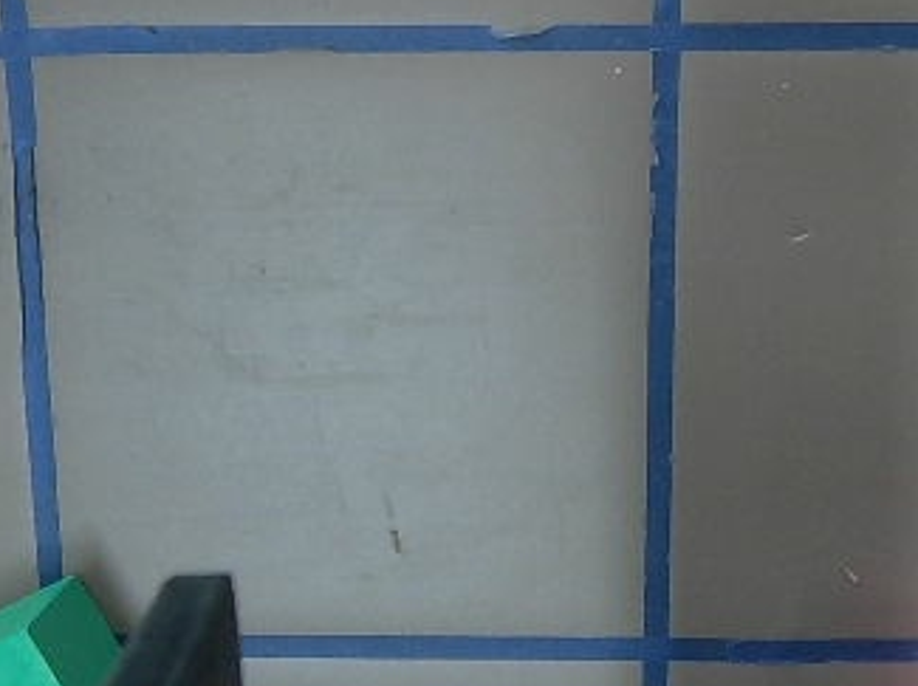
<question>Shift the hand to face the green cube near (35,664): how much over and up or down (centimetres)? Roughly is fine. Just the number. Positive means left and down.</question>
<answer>20, 16</answer>
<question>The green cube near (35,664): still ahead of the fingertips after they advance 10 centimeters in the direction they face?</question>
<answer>yes</answer>
